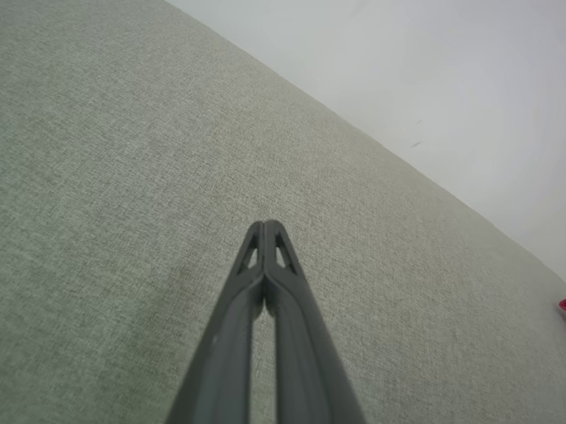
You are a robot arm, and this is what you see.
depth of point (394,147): 63.6 cm.
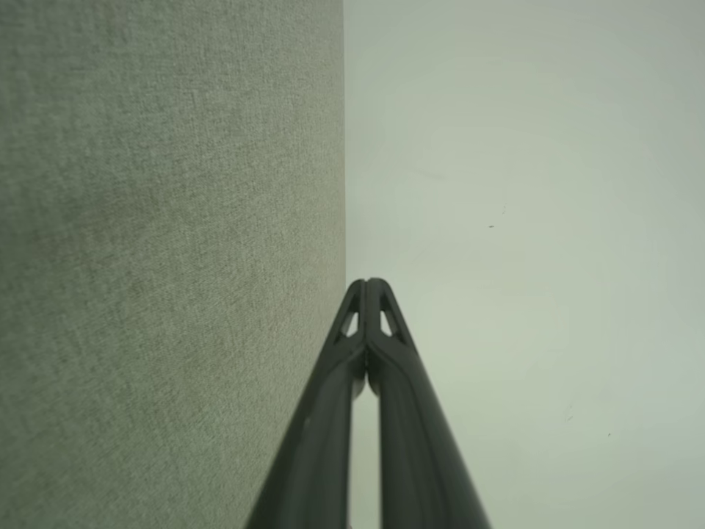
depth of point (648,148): 38.4 cm.
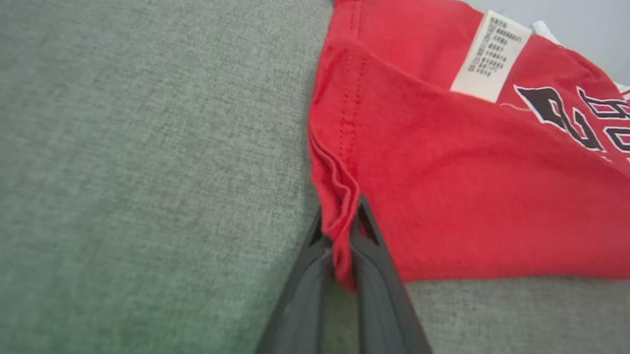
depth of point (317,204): 9.6 cm.
